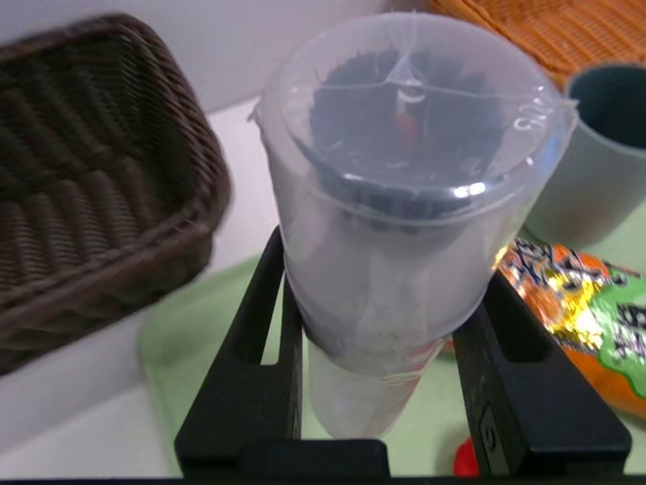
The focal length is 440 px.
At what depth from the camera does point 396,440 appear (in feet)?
0.807

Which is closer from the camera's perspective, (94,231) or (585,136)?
(585,136)

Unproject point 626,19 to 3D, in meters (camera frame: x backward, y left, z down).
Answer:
(-0.422, -0.303, -0.222)

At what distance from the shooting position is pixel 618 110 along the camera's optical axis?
10.32 inches

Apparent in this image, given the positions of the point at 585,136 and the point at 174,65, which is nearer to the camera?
the point at 585,136

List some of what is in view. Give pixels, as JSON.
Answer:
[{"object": "clear bottle", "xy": [390, 222]}]

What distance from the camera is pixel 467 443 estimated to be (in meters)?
0.225

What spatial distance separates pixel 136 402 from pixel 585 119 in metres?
0.336

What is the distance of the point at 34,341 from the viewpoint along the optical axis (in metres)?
0.246

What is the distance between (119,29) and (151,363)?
0.715ft

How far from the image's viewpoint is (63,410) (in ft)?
0.897

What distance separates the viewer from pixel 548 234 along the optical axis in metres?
0.290

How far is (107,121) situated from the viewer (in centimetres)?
33.2

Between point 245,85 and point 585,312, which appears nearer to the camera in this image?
point 585,312

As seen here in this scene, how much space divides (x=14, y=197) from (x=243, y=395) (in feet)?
1.104

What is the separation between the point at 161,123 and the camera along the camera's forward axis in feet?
0.981

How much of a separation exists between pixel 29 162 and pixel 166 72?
140 mm

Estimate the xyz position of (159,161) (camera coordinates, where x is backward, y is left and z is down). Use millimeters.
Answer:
(-359, 133, -66)
